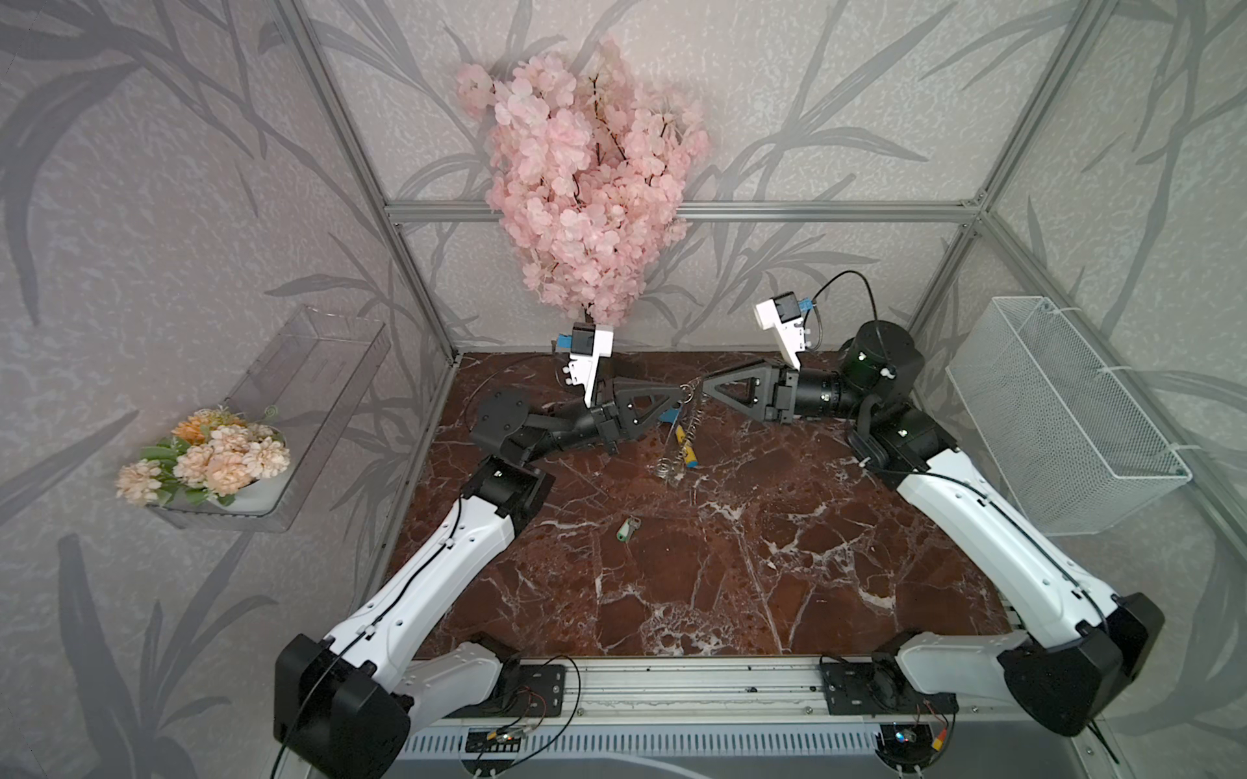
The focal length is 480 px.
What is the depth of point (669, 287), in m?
1.13
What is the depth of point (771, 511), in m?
0.95
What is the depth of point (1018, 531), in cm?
44.3
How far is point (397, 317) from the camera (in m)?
1.05
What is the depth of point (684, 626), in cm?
81.7
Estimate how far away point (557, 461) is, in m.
1.03
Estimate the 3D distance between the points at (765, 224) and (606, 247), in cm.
46.8
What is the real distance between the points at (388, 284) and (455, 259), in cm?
14.8
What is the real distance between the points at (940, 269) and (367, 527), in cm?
133.0
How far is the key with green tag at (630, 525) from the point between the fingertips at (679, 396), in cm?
44.4
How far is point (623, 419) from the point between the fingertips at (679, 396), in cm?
7.2
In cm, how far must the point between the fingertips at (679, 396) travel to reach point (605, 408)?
9.8
